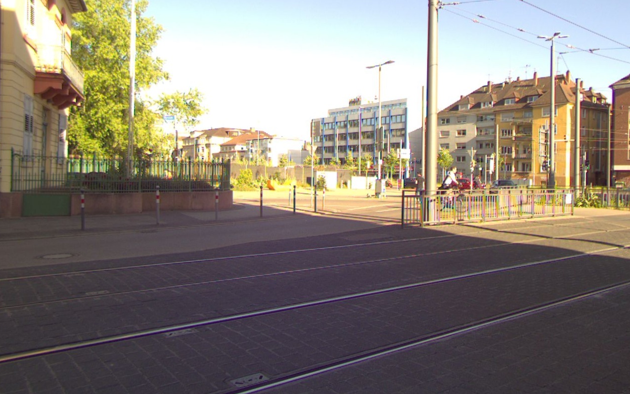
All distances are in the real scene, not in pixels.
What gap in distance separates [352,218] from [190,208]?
18.7ft

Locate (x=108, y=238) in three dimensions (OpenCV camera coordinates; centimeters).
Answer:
(-434, 83, 1007)

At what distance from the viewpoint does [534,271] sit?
735 cm

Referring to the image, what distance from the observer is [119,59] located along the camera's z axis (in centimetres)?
4976

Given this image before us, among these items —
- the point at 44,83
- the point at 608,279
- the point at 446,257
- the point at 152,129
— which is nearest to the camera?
the point at 608,279

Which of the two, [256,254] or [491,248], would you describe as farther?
[491,248]

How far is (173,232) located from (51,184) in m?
8.68

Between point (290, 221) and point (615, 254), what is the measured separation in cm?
788

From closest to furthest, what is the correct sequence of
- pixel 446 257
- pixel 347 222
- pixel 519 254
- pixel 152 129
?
1. pixel 446 257
2. pixel 519 254
3. pixel 347 222
4. pixel 152 129

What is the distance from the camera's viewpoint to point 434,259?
7.96 m

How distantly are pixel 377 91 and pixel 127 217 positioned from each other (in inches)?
917

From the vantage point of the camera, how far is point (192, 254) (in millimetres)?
8099

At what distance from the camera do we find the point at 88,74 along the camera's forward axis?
159 ft

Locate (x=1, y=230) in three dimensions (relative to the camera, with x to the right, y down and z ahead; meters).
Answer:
(-7.17, 0.74, 10.84)

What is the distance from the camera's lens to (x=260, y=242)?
30.3ft

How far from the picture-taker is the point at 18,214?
1347 centimetres

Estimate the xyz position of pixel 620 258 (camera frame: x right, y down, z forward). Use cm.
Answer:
(517, 99, 869)

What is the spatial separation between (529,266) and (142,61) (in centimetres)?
4966

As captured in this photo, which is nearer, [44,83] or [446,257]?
[446,257]

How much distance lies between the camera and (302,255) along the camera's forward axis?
26.7ft

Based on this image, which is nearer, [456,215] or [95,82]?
[456,215]

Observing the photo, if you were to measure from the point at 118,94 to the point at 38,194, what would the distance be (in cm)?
4426

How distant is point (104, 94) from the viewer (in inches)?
2025
